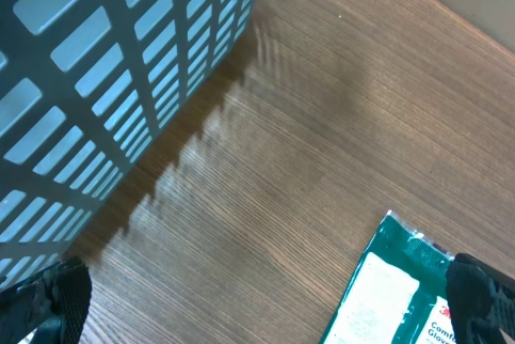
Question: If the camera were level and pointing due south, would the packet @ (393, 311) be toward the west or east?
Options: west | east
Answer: west

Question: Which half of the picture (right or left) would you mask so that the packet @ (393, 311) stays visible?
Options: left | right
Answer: left

